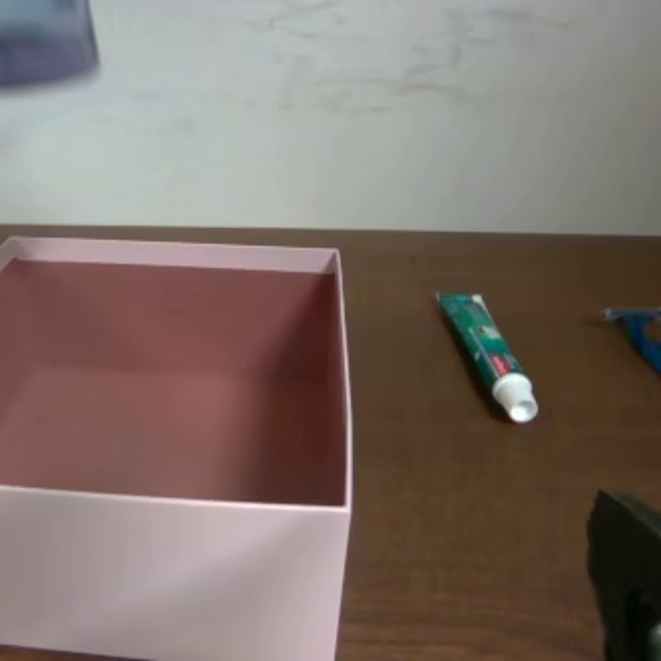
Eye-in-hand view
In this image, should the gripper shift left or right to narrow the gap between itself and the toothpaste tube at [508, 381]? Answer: Right
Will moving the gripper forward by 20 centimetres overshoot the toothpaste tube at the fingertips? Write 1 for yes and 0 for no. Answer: 0
